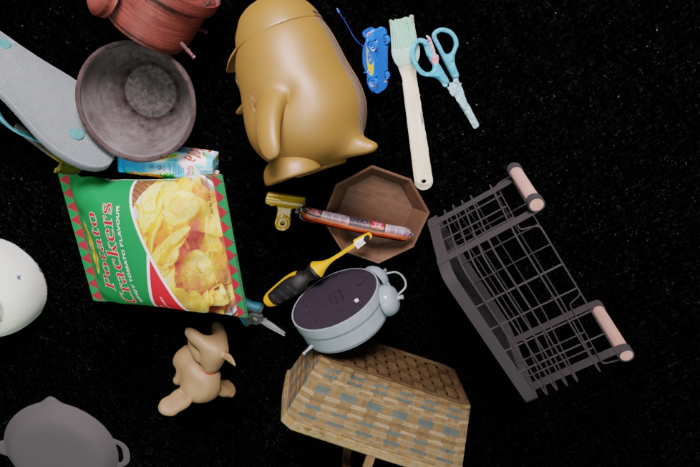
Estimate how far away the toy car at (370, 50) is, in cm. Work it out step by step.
Edge pixels: (339, 9), (374, 93)
True span across the view ≈ 10.7 cm
Apparent span = √((374 − 339)² + (93 − 9)²) = 91 px
Focal length ≈ 660 px
Distance = focal length × true span / apparent span = 660 × 10.7 / 91 = 77.6 cm
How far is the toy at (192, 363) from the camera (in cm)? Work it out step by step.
Edge pixels: (186, 327), (186, 408)
True span across the view ≈ 11.5 cm
Apparent span = 408 − 327 = 81 px
Distance = focal length × true span / apparent span = 660 × 11.5 / 81 = 93.7 cm
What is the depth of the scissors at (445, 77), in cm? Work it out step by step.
Edge pixels: (447, 27), (472, 128)
True span across the view ≈ 12.2 cm
Apparent span = √((472 − 447)² + (128 − 27)²) = 104 px
Distance = focal length × true span / apparent span = 660 × 12.2 / 104 = 77.4 cm
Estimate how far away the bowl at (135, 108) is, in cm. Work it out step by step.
Edge pixels: (131, 40), (131, 160)
True span across the view ≈ 14.6 cm
Apparent span = 160 − 40 = 120 px
Distance = focal length × true span / apparent span = 660 × 14.6 / 120 = 80.3 cm
